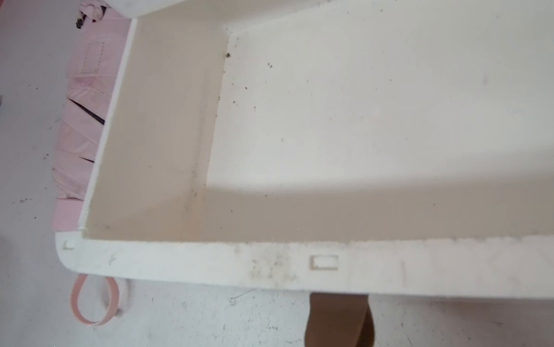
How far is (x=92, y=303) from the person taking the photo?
25.8 centimetres

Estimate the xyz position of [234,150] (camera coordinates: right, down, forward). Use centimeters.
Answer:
(-2.4, -1.2, 19.6)

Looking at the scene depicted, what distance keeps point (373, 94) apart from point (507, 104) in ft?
0.19

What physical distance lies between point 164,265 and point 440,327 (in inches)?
4.90

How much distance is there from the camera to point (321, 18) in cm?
17.8

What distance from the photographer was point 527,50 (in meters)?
0.12

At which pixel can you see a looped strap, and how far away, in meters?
(94,305), 0.256 meters

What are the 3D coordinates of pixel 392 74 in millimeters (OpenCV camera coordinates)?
(55, -43, 145)

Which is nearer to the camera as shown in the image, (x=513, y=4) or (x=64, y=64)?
(x=513, y=4)

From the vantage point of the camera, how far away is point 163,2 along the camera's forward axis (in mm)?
168

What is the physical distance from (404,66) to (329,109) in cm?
4.0

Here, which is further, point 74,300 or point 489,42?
point 74,300

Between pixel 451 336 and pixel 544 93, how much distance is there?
0.10 metres

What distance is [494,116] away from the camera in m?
0.12

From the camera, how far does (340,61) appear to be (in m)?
0.16

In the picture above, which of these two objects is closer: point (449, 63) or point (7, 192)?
point (449, 63)

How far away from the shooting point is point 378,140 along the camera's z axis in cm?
14.0

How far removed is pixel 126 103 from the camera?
17.7 centimetres
